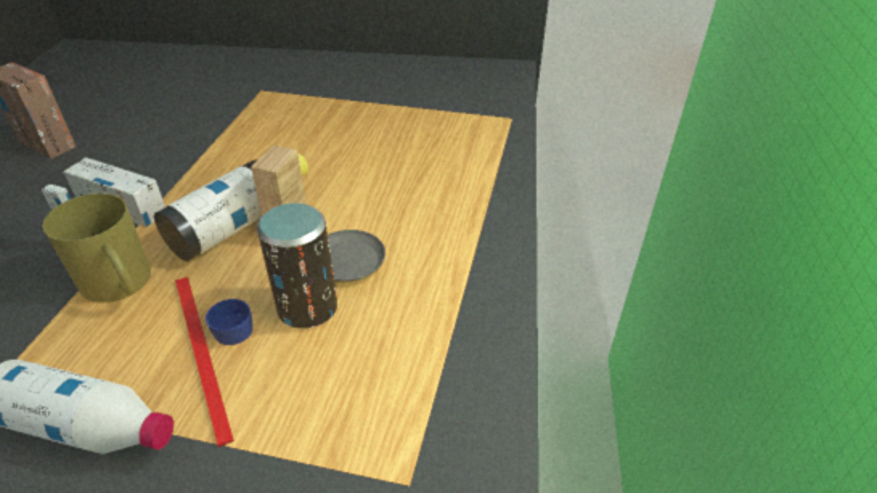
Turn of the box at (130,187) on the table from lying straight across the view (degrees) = 25
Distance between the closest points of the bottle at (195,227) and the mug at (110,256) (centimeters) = 2.7
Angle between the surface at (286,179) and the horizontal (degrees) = 90
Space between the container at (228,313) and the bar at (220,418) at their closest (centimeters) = 0.8
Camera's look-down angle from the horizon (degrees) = 40
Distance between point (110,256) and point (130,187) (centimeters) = 16.7
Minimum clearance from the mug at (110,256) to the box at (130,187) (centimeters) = 5.3
